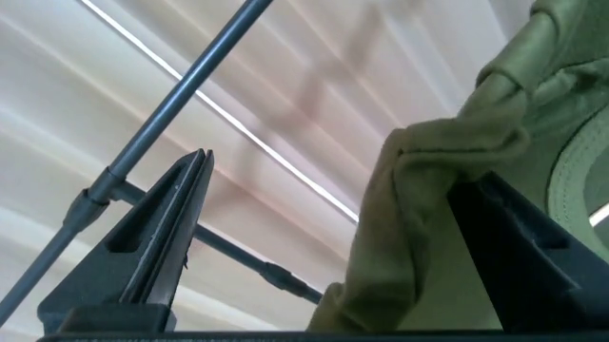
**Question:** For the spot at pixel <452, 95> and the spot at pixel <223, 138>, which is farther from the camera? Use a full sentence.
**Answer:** Of the spot at pixel <452, 95> and the spot at pixel <223, 138>, the one farther from the camera is the spot at pixel <452, 95>.

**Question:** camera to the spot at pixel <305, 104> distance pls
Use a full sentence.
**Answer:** The spot at pixel <305, 104> has a depth from the camera of 70.1 cm.

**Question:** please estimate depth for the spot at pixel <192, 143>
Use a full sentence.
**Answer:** Measured from the camera, the spot at pixel <192, 143> is 63.8 cm away.

